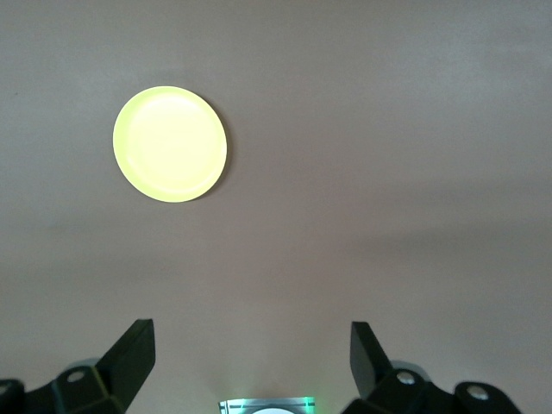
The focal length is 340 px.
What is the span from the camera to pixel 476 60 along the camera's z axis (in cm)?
51.0

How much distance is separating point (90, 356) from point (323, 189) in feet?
1.86

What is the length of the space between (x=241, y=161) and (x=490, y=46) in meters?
0.42

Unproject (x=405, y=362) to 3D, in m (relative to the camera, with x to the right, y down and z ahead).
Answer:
(0.250, 0.302, 0.649)

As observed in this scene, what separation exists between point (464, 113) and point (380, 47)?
17.1 cm

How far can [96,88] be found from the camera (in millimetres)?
533

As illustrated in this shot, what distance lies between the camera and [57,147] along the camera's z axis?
0.56 metres

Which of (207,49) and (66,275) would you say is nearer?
(207,49)

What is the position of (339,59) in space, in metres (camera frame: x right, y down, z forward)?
(0.095, -0.230, 0.514)

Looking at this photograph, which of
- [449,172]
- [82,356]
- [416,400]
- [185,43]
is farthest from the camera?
[82,356]

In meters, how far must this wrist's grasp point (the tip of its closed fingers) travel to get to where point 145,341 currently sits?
0.05

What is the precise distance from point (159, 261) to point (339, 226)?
33.1 cm

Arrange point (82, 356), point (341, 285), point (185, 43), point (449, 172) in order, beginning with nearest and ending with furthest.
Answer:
point (185, 43)
point (449, 172)
point (341, 285)
point (82, 356)

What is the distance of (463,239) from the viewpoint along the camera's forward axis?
582 millimetres

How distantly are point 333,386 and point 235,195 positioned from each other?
1.423ft

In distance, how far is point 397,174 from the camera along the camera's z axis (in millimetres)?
557

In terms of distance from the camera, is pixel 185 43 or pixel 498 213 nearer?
pixel 185 43

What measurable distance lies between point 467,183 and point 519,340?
0.33 metres

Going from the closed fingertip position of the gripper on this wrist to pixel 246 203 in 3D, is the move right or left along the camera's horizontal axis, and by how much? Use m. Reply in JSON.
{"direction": "left", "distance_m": 0.044}

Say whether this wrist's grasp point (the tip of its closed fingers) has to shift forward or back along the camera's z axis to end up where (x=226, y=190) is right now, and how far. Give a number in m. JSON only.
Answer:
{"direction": "forward", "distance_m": 0.406}

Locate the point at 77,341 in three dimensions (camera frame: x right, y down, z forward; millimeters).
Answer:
(-397, 262, 653)

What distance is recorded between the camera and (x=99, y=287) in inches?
24.51

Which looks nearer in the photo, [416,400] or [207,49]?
[416,400]

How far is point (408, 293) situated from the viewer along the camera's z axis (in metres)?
0.61

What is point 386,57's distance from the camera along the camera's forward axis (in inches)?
20.14

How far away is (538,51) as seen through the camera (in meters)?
0.50

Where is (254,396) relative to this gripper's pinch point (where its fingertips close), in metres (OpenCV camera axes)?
(-0.039, 0.325, 0.514)
